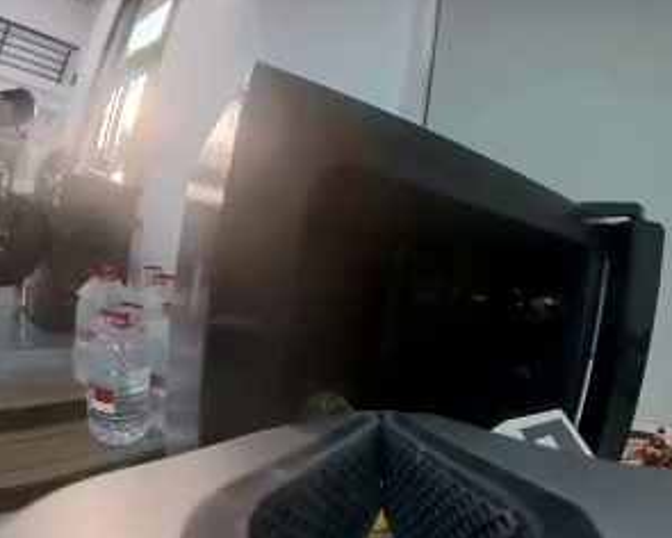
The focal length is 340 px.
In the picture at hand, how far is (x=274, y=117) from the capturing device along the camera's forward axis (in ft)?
0.504

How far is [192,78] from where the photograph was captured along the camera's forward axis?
249.3cm

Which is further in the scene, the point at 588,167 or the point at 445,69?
the point at 445,69

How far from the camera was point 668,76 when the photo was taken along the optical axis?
0.937 meters

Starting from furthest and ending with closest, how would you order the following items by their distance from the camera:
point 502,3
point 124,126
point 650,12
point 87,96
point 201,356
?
point 87,96, point 124,126, point 502,3, point 650,12, point 201,356

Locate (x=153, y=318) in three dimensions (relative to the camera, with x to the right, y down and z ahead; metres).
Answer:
(-0.858, 0.234, 1.564)

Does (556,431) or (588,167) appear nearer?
(556,431)

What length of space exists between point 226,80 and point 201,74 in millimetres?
414

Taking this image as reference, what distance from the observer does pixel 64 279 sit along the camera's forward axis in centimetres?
184.6

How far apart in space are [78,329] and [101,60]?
6.368 meters

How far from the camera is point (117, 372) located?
1325 mm

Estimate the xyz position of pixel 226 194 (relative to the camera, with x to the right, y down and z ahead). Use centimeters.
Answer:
(-4.9, -3.2, 15.1)

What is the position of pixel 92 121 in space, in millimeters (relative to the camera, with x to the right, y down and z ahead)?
(-3888, -2225, 4696)

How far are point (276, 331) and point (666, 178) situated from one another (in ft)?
5.281

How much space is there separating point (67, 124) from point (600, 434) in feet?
23.977

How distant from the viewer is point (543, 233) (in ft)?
0.912

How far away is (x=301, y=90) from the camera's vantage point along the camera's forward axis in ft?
0.513

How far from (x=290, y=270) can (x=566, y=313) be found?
32.6 centimetres

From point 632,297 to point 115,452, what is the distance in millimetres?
1728

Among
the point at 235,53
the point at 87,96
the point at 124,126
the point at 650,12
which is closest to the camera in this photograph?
the point at 650,12

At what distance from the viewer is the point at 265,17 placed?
6.658 feet

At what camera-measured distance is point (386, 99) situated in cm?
146.1

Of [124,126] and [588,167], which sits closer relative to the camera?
[588,167]
